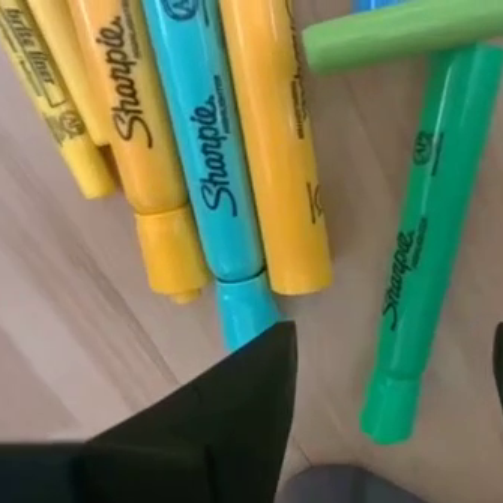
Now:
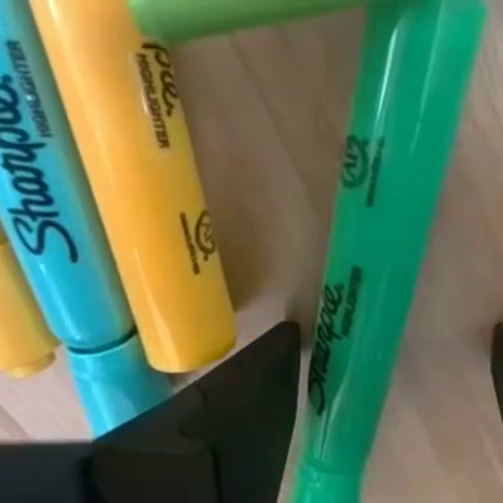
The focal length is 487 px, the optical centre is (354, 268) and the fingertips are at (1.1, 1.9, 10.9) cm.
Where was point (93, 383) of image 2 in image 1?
[232, 304]
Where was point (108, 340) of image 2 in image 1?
[246, 274]
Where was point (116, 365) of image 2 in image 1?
[248, 292]
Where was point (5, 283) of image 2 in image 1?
[182, 232]
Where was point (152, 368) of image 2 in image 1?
[274, 294]
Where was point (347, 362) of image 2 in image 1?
[414, 289]
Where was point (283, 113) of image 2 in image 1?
[370, 118]
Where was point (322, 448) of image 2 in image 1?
[391, 358]
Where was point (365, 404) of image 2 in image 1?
[423, 328]
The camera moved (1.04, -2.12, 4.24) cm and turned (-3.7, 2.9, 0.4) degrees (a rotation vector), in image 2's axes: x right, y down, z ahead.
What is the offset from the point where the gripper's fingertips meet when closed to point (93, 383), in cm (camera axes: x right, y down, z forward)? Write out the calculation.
Same point in image 1: (232, 304)
Lens distortion: small
Corrected for the turn = (232, 304) rotated by (3.7, -2.9, -0.4) degrees = (206, 274)
Shift in x = 206 − 93 = 113 px
Pixels from centre = 206 − 354 = -148 px
Depth = (focal length × move right − pixels from centre × move ahead) ÷ shift = (487 × 1.04 − (-148) × 4.24) ÷ 113 = (506.48 − (-627.52)) ÷ 113 = 1134 ÷ 113 = 10.0 cm
Right of the camera = (x − centre x) × depth ÷ focal length = (93 − 354) × 10.0 ÷ 487 = -5.4 cm
Down from the camera = (y − centre y) × depth ÷ focal length = (383 − 268) × 10.0 ÷ 487 = 2.4 cm
From the fingertips = (right, down, depth) − fingertips = (-5.4, 2.4, 10.0) − (1.1, 1.9, 10.9) = (-6.5, 0.5, -0.9) cm
Between the fingers? no
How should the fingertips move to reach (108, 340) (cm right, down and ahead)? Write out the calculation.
Same point in image 1: (246, 274)
Lens distortion: small
Corrected for the turn = (246, 274) rotated by (3.7, -2.9, -0.4) degrees = (220, 243)
Shift in x = 220 − 108 = 112 px
Pixels from centre = 220 − 354 = -134 px
Depth = (focal length × move right − pixels from centre × move ahead) ÷ shift = (487 × 1.04 − (-134) × 4.24) ÷ 112 = (506.48 − (-568.16)) ÷ 112 = 1074.64 ÷ 112 = 9.6 cm
Right of the camera = (x − centre x) × depth ÷ focal length = (108 − 354) × 9.6 ÷ 487 = -4.8 cm
Down from the camera = (y − centre y) × depth ÷ focal length = (340 − 268) × 9.6 ÷ 487 = 1.4 cm
From the fingertips = (right, down, depth) − fingertips = (-4.8, 1.4, 9.6) − (1.1, 1.9, 10.9) = (-5.9, -0.5, -1.3) cm
Between the fingers? no
